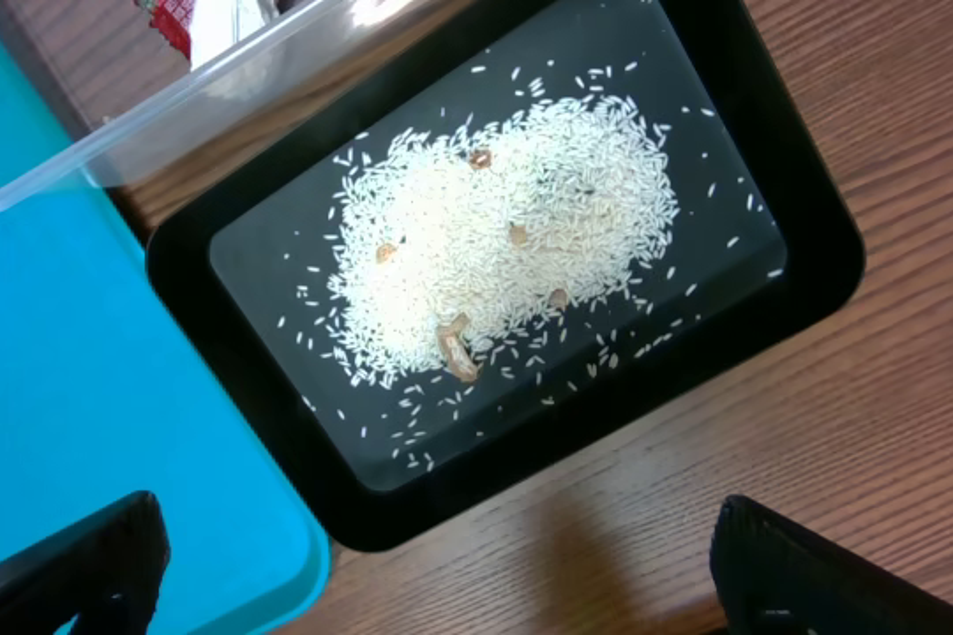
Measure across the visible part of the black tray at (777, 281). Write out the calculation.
Actual size ≈ 27.8 cm
Edge pixels: (227, 388), (783, 88)
Size in the image = sqrt((783 - 227)^2 + (388 - 88)^2) = 632 px
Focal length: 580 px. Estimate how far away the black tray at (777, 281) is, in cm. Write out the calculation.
Distance = focal length * actual size / size in the image = 580 * 27.8 / 632 = 25.5 cm
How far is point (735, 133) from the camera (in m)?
0.27
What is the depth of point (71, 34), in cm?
27.9
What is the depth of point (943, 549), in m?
0.31
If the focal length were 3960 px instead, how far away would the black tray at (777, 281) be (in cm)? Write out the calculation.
Distance = focal length * actual size / size in the image = 3960 * 27.8 / 632 = 174.2 cm
